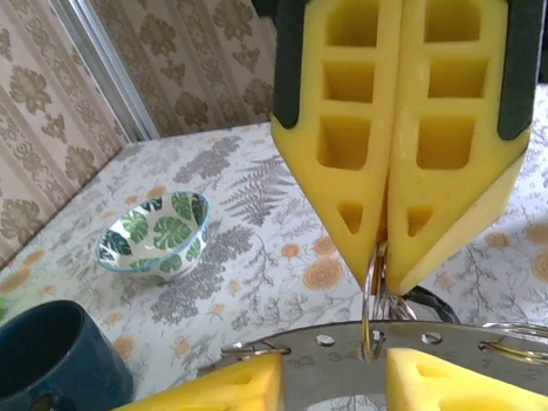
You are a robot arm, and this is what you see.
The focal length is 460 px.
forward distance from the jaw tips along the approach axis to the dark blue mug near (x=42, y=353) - 20.6 centimeters.
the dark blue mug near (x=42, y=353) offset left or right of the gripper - Left: 23.1 centimeters.
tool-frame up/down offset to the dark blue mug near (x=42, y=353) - Down: 19.3 centimeters.
